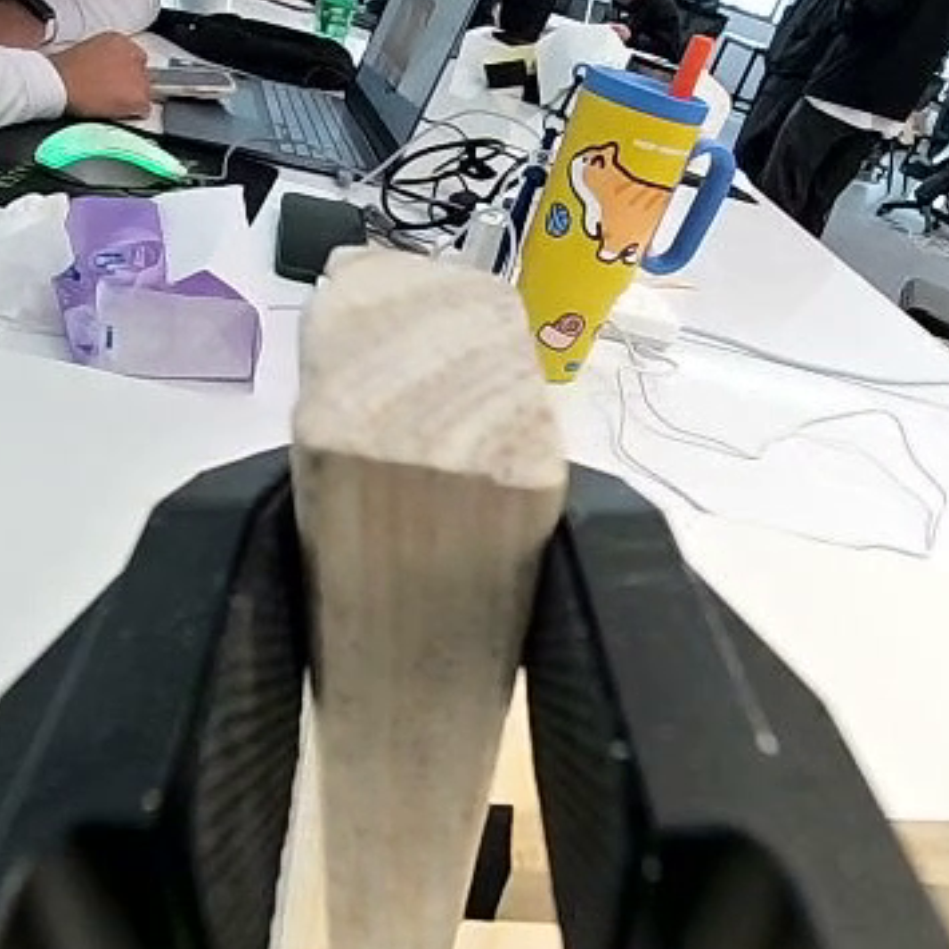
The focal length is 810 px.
1. Tell me which of the yellow cup and the laptop at pixel (306, 129) sits nearer to the lens.
1. the laptop
2. the yellow cup
2. the yellow cup
2. What would the yellow cup measure tip to tip?
1. 21.3 centimeters
2. 10.4 centimeters
3. 5.1 centimeters
1. 21.3 centimeters
